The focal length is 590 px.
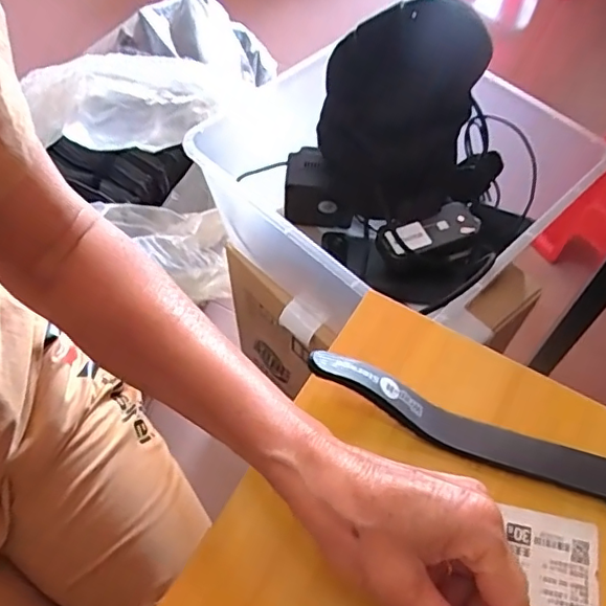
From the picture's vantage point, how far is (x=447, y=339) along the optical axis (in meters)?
0.368

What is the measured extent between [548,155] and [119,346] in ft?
1.582

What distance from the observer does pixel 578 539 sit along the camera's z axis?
294mm

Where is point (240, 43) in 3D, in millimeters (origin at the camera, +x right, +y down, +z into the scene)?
(-92, -385, 917)

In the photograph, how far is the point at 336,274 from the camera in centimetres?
47.6

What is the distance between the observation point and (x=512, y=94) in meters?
0.606

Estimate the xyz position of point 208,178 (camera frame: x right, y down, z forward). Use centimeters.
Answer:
(-8.6, -11.2, 55.3)

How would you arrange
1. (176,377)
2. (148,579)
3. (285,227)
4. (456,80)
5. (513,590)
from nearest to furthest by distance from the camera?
(513,590) → (176,377) → (148,579) → (285,227) → (456,80)

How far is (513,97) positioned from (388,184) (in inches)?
5.88

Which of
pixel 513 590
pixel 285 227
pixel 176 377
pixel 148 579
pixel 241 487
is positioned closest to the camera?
pixel 513 590

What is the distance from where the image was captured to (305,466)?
0.805ft

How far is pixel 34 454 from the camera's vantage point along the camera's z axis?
40.8 centimetres

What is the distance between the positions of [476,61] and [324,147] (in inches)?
6.83

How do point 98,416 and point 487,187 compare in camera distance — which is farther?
point 487,187

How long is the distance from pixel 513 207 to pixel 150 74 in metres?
0.452

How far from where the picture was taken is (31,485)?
16.01 inches

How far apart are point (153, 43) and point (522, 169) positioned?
56.7 centimetres

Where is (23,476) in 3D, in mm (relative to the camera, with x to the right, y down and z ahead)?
(-197, 124, 407)

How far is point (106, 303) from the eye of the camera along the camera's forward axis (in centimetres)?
31.3

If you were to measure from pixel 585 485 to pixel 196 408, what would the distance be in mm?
205

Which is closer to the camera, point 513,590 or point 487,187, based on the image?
point 513,590

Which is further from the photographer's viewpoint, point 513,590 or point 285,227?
point 285,227

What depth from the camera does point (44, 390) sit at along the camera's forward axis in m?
0.416
